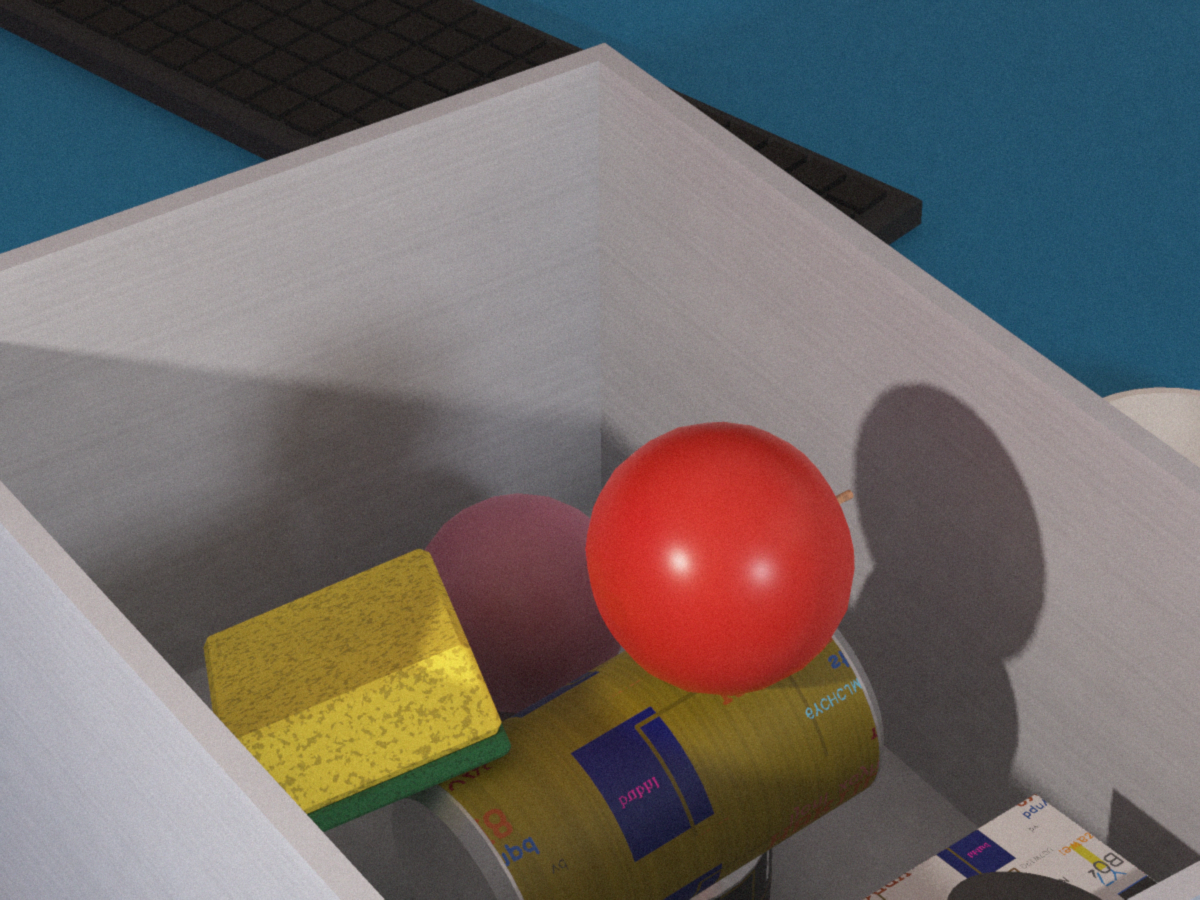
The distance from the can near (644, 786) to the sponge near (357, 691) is 79 millimetres.
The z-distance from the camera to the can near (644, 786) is 876 millimetres.
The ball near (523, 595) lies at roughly 998 millimetres from the camera.
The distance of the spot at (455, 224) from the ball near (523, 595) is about 117 millimetres.
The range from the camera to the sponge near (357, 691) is 862 millimetres.
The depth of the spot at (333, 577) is 1073 millimetres.
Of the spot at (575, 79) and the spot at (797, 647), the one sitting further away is the spot at (575, 79).
